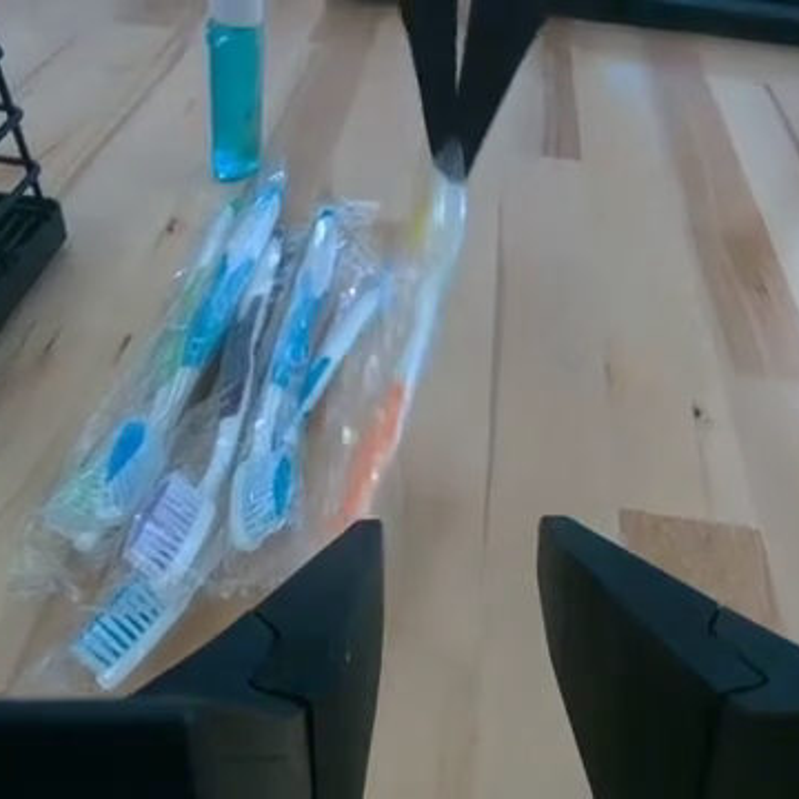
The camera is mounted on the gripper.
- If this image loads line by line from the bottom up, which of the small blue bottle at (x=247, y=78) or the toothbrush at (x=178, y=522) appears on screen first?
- the toothbrush
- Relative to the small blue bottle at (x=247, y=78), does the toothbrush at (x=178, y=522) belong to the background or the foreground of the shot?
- the foreground
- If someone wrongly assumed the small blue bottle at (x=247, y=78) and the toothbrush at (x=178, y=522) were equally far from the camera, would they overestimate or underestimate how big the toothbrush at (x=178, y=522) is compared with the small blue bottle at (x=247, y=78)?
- overestimate
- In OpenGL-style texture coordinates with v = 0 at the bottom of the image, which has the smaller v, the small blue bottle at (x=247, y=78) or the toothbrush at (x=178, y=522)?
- the toothbrush
